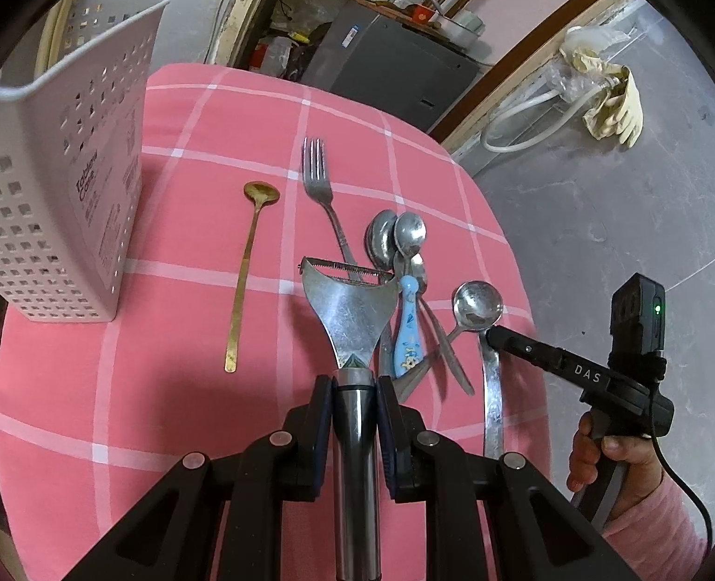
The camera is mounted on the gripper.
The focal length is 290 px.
Out of the spot at pixel x=501, y=345 and the spot at pixel x=399, y=151, the one further from the camera is the spot at pixel x=399, y=151.
The range from the camera to the spot at pixel x=340, y=182 is twenty-four centimetres.
From the lens, the spot at pixel x=259, y=185 is about twenty centimetres away.
